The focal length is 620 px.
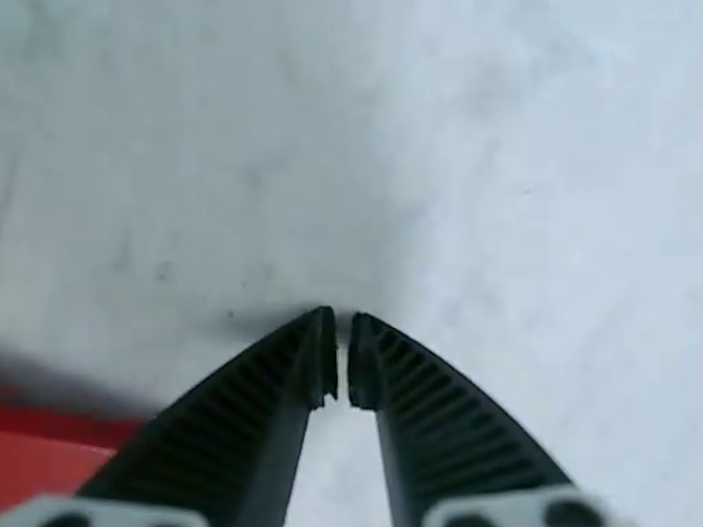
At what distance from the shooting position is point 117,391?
0.409ft

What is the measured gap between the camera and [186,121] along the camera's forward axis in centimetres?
10.9

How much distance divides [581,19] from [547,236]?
42 mm

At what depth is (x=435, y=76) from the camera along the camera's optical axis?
11.2cm

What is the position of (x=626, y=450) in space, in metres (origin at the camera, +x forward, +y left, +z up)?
(0.150, -0.064, -0.044)

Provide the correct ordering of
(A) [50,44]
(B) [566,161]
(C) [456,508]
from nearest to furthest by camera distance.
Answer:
(C) [456,508] < (A) [50,44] < (B) [566,161]

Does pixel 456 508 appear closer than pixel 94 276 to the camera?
Yes

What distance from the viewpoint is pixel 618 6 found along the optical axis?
11.3cm

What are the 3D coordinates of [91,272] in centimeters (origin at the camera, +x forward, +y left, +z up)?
(11.6, 4.8, -0.2)

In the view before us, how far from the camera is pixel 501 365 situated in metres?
0.14

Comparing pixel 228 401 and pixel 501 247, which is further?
pixel 501 247

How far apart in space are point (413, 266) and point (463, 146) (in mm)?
26

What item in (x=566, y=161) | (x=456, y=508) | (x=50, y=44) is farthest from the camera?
(x=566, y=161)

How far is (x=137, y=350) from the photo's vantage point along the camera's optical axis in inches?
4.81

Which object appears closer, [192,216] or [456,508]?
[456,508]

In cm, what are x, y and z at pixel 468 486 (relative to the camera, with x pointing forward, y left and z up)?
(8.5, -1.6, -3.0)

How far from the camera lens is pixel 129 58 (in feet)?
0.34

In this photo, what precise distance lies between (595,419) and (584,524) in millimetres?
72

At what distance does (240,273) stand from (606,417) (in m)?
0.09

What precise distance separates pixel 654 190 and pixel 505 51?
0.04 m

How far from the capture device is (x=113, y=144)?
0.355 feet

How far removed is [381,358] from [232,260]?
3.4 cm

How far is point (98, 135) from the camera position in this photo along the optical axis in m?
0.11
